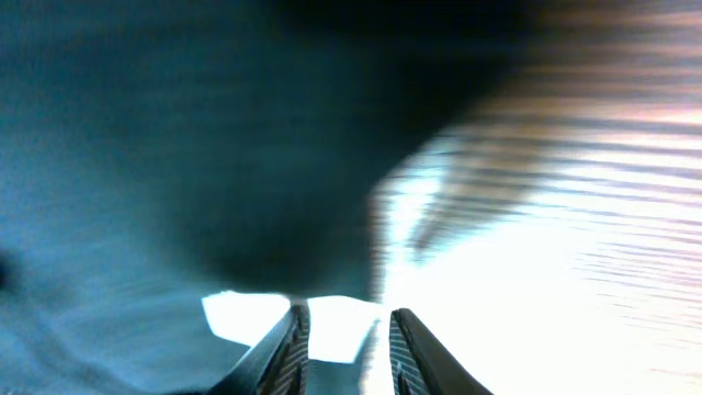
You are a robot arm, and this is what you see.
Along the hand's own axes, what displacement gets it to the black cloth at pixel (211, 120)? Left 1.2 in, up 2.1 in, forward 0.4 in
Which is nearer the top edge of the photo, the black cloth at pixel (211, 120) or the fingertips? The black cloth at pixel (211, 120)
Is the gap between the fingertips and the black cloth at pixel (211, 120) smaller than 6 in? Yep
